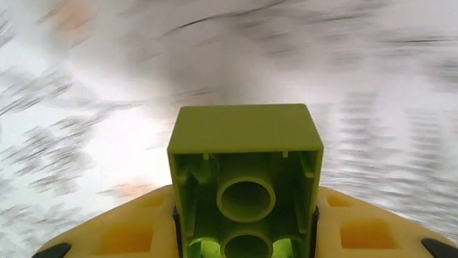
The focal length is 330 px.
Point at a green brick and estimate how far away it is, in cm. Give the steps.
Pixel: (245, 161)
Edge pixels: (176, 195), (316, 195)
Apparent size = 316 - 176 = 140 px
Actual size ≈ 3.1 cm
Depth = focal length · actual size / apparent size = 330 · 3.1 / 140 = 7.3 cm
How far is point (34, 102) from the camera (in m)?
0.129
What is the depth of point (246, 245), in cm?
8.2
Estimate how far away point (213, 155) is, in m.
0.077
